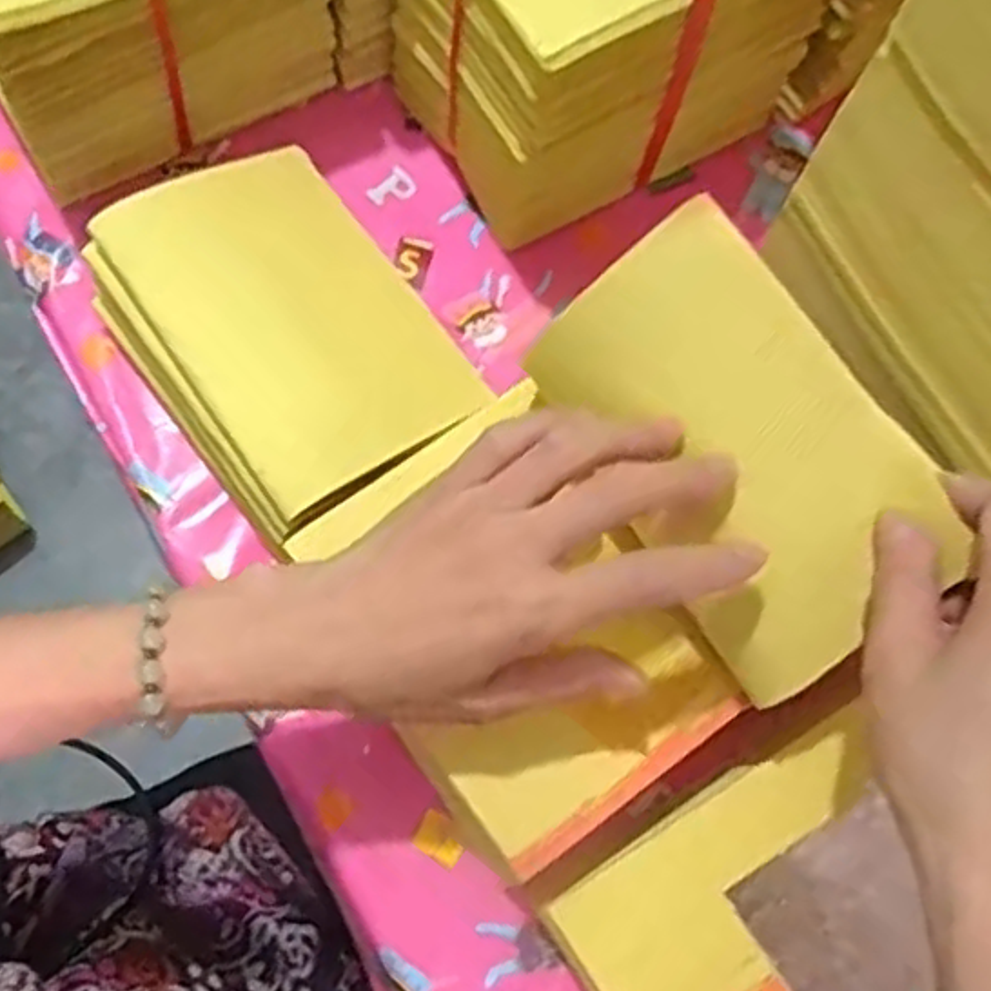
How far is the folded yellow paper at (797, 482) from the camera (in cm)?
37.0
